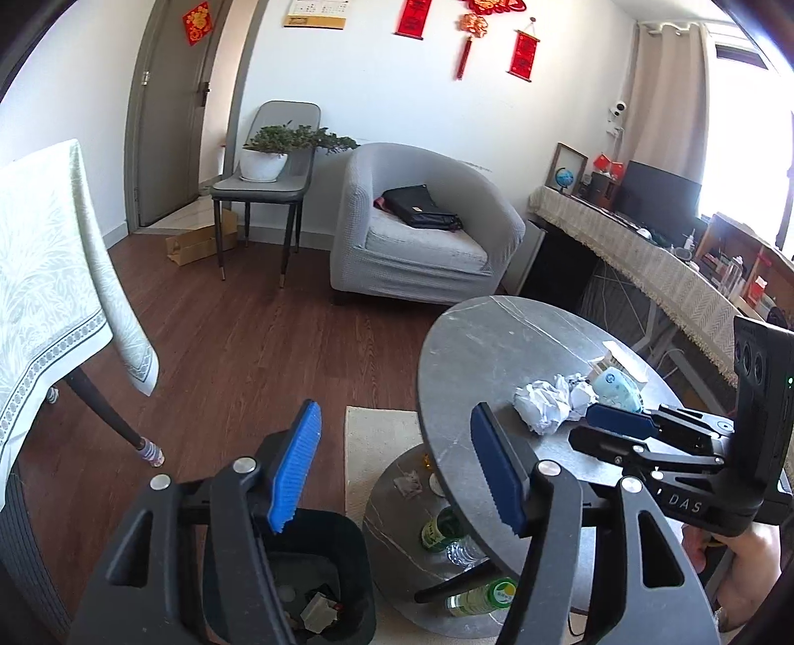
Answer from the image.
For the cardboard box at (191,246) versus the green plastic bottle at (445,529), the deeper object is the cardboard box.
